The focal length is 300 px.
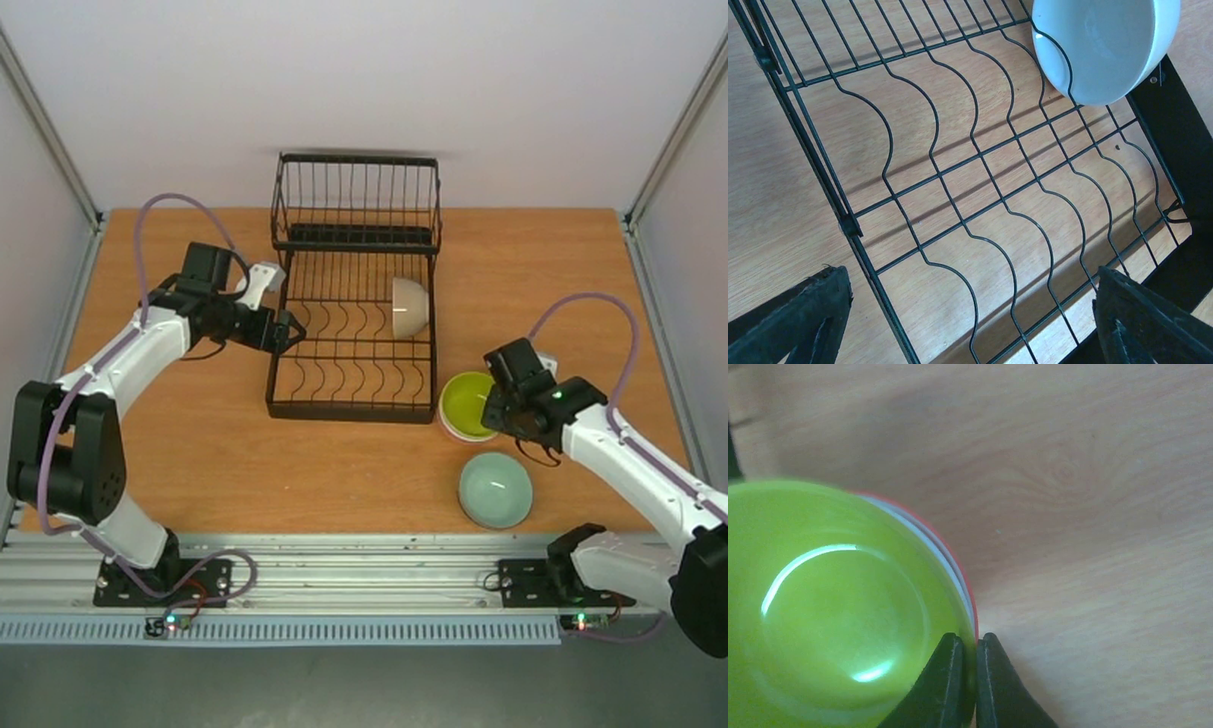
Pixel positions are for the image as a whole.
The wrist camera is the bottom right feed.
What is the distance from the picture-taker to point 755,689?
123 mm

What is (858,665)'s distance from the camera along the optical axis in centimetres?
13.9

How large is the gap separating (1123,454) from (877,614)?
0.520ft

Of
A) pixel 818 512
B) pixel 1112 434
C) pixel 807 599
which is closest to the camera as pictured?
pixel 818 512

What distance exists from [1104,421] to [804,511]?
16.2cm

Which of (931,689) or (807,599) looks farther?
(807,599)

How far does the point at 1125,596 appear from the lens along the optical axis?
169mm

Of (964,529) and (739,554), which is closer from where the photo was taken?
(739,554)

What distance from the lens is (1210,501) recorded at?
165 mm

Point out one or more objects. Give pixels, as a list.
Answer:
- red-rimmed white bowl (964, 583)

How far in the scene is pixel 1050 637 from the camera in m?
0.173

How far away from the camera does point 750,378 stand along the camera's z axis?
190 millimetres

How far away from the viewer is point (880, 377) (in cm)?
18.2

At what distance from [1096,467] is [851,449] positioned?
147mm

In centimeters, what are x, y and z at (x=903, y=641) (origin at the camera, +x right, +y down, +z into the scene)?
(-3.0, 4.6, 13.8)

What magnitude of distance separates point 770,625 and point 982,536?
11.4 centimetres

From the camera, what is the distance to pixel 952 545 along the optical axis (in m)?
0.178

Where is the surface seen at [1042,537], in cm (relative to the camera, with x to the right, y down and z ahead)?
(4.3, -0.3, 17.3)
